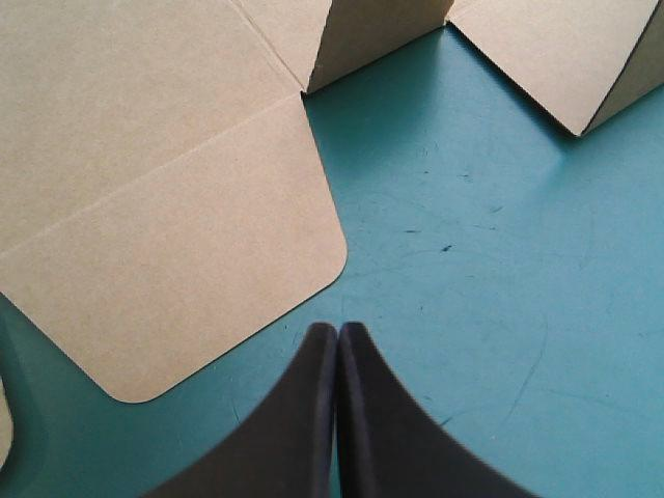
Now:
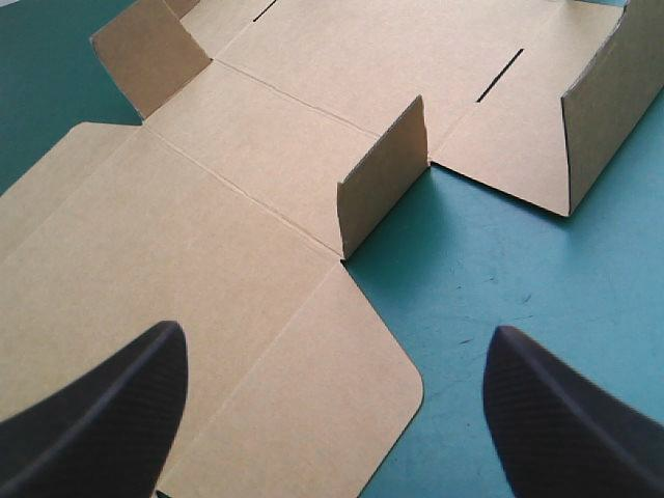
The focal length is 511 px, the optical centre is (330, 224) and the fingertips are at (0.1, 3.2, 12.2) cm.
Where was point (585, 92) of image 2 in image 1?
out of view
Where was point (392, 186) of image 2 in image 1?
[398, 24]
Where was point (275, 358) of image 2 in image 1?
[181, 173]
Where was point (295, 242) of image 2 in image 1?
[251, 50]
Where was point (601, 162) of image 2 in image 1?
[639, 91]
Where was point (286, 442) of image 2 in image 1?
[162, 269]
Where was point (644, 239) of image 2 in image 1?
[645, 190]
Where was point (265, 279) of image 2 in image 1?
[198, 80]
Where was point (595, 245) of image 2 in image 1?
[591, 178]
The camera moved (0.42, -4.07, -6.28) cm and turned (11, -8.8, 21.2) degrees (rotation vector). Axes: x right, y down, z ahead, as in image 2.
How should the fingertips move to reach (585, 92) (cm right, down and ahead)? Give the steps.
Match in image 1: out of view, so can't triangulate
Depth ≈ 26.6 cm
Right of the camera ≈ 13.1 cm
Down from the camera ≈ -6.8 cm
Offset = (right, down, depth) - fingertips = (13.1, -6.8, 26.6) - (0.1, 3.2, 12.2) = (13.0, -10.0, 14.4) cm
Would closing now pinch that exact spot? no
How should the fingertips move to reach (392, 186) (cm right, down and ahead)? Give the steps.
Match in image 1: (398, 24)
Lens distortion: small
Without the rotation = (398, 24) rotated by (-11, 8.8, -21.2) degrees = (414, 101)
Shift in y = 101 - 186 = -85 px
Pixels from centre = 101 - 224 = -123 px
Depth = (focal length · move down - pixels from centre · move ahead) / shift = (511 · (-4.07) - (-123) · (-6.28)) / (-85) = (-2079.77 - 772.44) / (-85) = -2852.21 / (-85) = 33.6 cm
Right of the camera = (x - centre x) · depth / focal length = (392 - 330) · 33.6 / 511 = 4.1 cm
Down from the camera = (y - centre y) · depth / focal length = (186 - 224) · 33.6 / 511 = -2.5 cm
Offset = (right, down, depth) - fingertips = (4.1, -2.5, 33.6) - (0.1, 3.2, 12.2) = (4.0, -5.7, 21.4) cm
Would closing now pinch that exact spot? no
